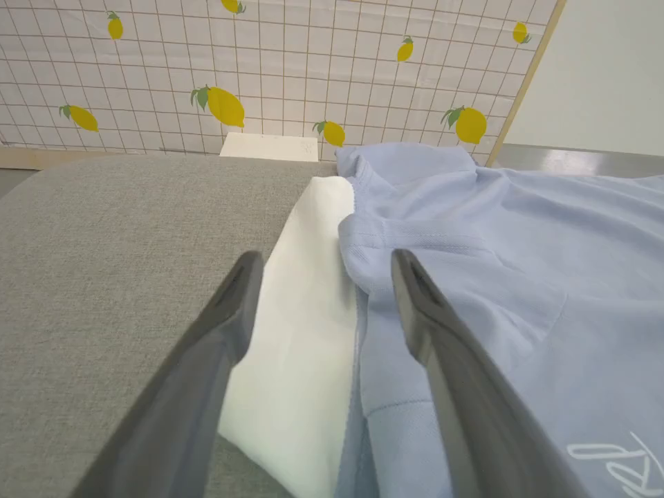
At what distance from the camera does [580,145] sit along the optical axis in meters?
1.10

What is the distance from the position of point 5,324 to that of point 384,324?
0.724ft

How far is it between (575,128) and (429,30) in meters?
0.68

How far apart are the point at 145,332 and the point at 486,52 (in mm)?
837

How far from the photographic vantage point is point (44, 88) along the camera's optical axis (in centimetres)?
69.7

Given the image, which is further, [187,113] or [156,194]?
[187,113]

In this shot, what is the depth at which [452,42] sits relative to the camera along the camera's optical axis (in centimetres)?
70.2

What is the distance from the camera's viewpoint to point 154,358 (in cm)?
17.4

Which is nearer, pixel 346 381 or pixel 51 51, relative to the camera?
pixel 346 381

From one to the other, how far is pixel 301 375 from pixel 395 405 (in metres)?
0.05

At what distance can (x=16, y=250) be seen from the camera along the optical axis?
225mm

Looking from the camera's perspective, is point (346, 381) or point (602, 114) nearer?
point (346, 381)

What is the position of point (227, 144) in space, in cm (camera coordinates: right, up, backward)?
(-24.7, 24.9, -77.6)

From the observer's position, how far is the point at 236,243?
0.24 metres

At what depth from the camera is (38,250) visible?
0.23 m

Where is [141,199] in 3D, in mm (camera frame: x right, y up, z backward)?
(-161, 42, -274)

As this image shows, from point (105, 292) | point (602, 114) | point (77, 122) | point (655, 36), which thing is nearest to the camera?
point (105, 292)

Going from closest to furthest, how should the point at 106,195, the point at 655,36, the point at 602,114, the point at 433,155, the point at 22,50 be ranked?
1. the point at 106,195
2. the point at 433,155
3. the point at 22,50
4. the point at 655,36
5. the point at 602,114

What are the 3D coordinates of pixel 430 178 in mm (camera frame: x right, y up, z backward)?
(83, 61, -289)

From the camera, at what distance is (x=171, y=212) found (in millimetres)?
262

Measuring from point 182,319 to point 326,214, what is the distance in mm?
114

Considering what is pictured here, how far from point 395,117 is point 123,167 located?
65.6 cm

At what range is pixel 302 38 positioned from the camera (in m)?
0.68
